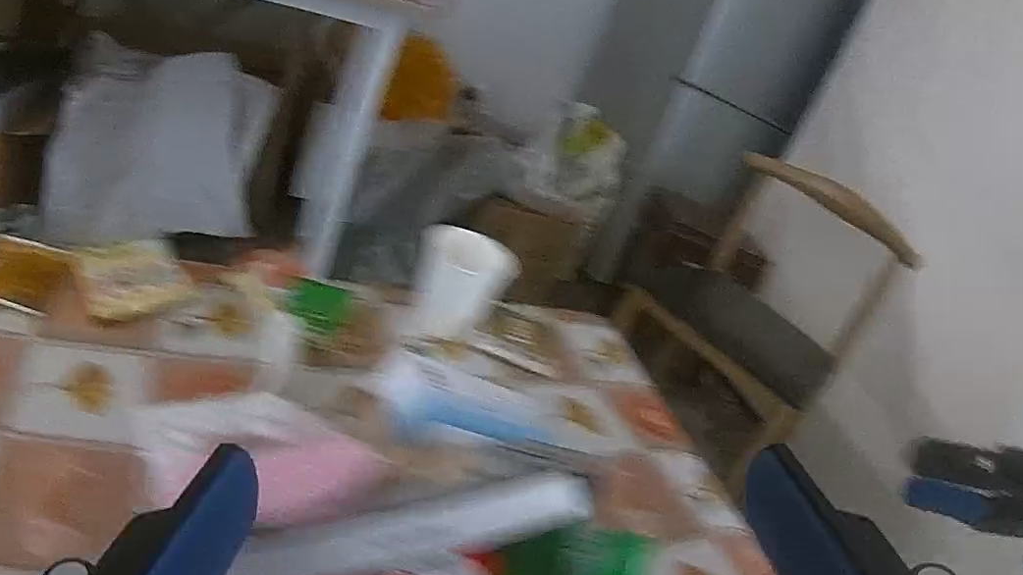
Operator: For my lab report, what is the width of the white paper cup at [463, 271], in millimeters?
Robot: I'd estimate 77 mm.
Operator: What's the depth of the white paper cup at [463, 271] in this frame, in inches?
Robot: Estimated at 19.5 in.
